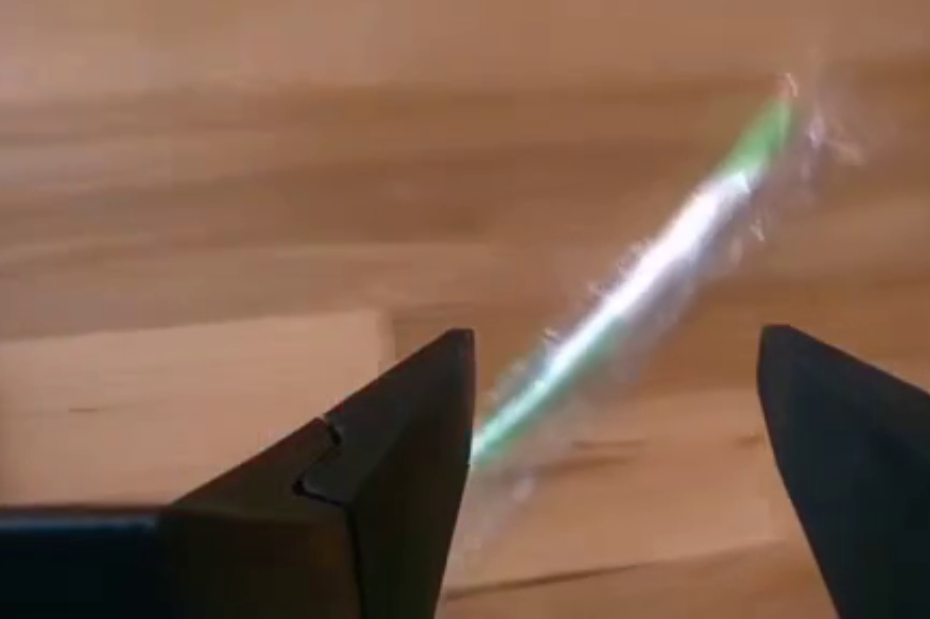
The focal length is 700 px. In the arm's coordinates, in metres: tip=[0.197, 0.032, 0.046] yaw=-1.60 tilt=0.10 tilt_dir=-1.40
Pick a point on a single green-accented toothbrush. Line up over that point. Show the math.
Single green-accented toothbrush: at (647, 284)
Where the gripper would land: (585, 230)
Offset right in the image ≈ 0.015 m
Offset up in the image ≈ -0.015 m
Image right, in the arm's axes = (cos(yaw), sin(yaw)) = (cos(-1.60), sin(-1.60)) = (-0.029, -1.000)
Image up, in the arm's axes = (-sin(yaw), cos(yaw)) = (1.000, -0.029)
Move = offset right × image right + offset up × image up = 0.015 × (-0.029, -1.000) + (-0.015) × (1.000, -0.029) = (-0.015, -0.015) m
Goal = tip + move = (0.197, 0.032) + (-0.015, -0.015) = (0.182, 0.017) m
Length of the move = √((-0.015)² + (-0.015)²) = 0.021 m
Lined up before the move (within 0.02 m)? 0.021 ≥ 0.02, so no
